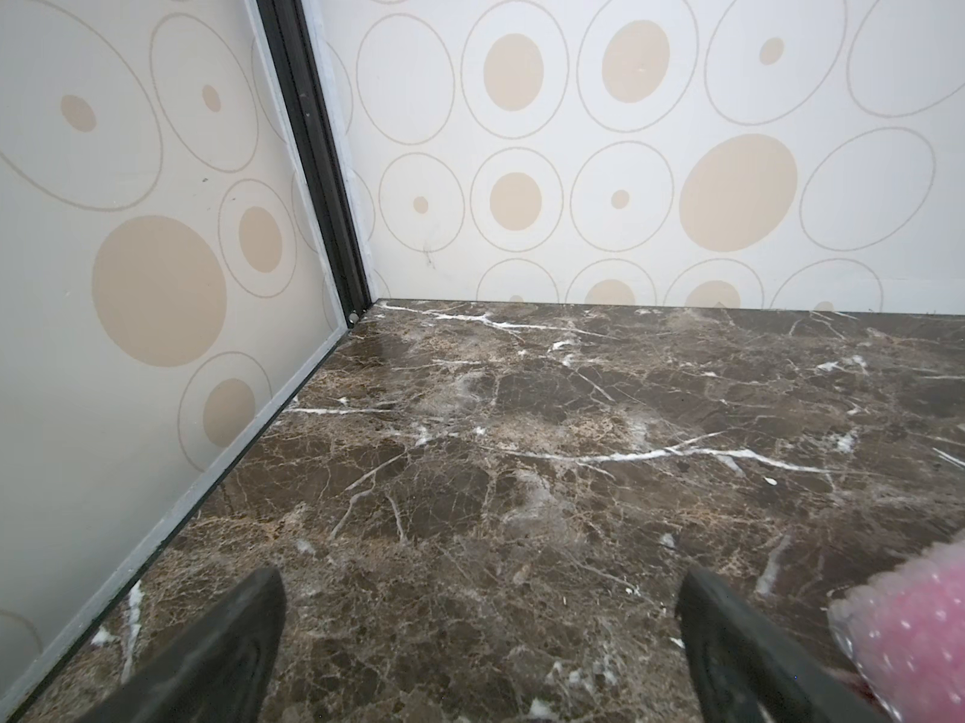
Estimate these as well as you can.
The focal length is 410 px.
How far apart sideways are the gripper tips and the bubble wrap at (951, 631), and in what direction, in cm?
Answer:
right 14.0
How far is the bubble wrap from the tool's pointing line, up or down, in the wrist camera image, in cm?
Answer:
down 3.4
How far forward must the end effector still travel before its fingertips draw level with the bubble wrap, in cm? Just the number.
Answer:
1.1
